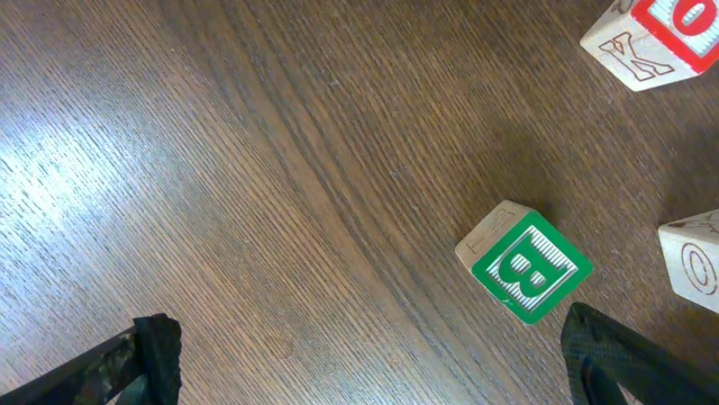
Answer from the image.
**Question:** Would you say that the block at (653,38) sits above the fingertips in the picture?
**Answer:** Yes.

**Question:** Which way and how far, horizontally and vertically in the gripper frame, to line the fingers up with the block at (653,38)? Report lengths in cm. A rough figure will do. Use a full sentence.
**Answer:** It's 10 cm to the right and 7 cm up in the gripper's frame.

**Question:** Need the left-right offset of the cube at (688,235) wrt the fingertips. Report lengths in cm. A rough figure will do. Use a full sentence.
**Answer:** The lateral shift required before the jaws line up with the cube at (688,235) is 12 cm to the right.

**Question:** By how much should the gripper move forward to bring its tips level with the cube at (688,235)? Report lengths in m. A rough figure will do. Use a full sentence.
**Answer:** The along-axis distance from the fingertips to the cube at (688,235) works out to 0.05 m.

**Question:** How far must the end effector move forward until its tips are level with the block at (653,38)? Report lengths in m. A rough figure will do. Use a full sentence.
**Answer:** The approach depth from the fingertips to the block at (653,38) is about 0.06 m.

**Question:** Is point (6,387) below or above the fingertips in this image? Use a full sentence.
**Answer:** In the image, point (6,387) is below the fingertips.

